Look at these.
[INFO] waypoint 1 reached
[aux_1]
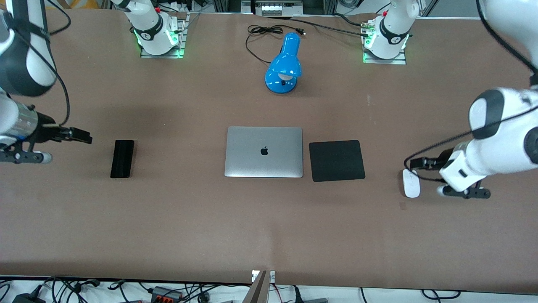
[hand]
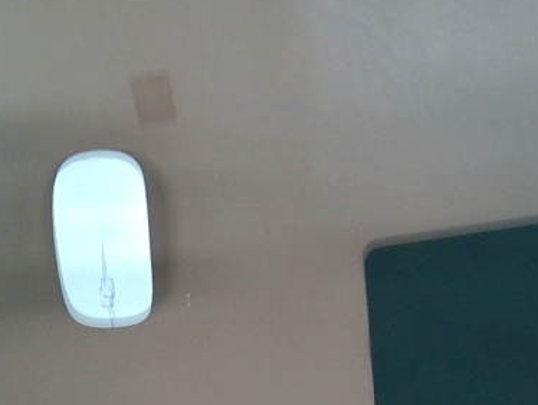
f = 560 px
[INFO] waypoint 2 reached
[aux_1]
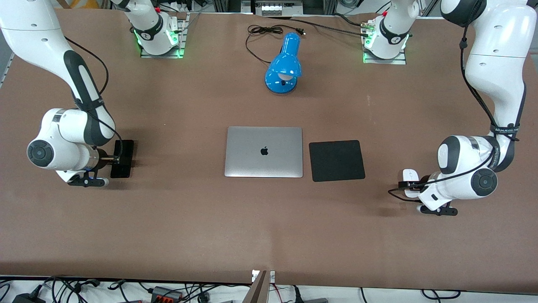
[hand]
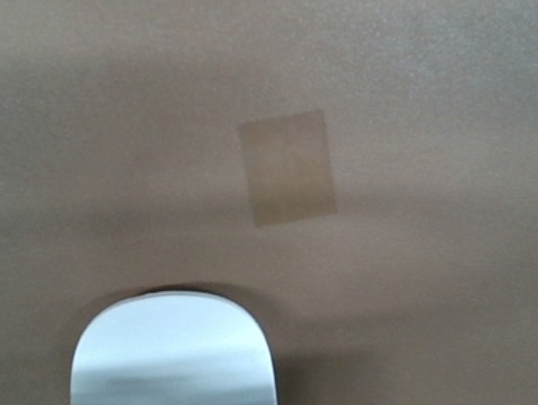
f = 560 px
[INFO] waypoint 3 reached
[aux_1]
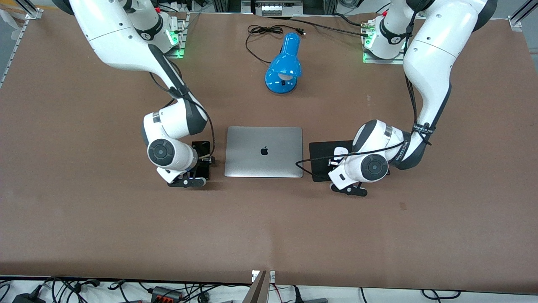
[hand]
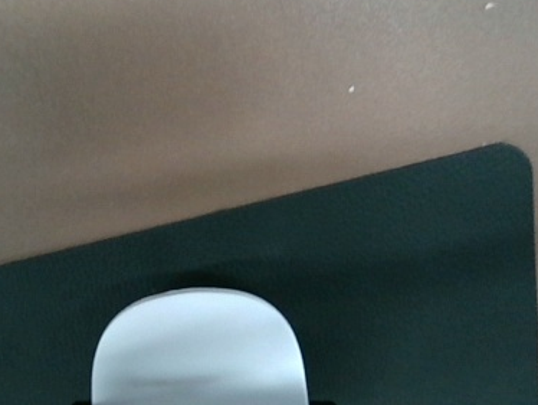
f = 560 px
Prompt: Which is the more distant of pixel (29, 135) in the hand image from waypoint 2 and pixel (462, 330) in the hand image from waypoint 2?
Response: pixel (462, 330) in the hand image from waypoint 2

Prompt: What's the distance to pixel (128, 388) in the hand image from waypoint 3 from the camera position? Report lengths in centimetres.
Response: about 14.7 centimetres

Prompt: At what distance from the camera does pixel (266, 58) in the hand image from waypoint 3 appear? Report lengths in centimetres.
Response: about 14.5 centimetres

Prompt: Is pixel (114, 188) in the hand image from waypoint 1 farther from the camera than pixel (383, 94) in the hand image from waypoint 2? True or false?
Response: true

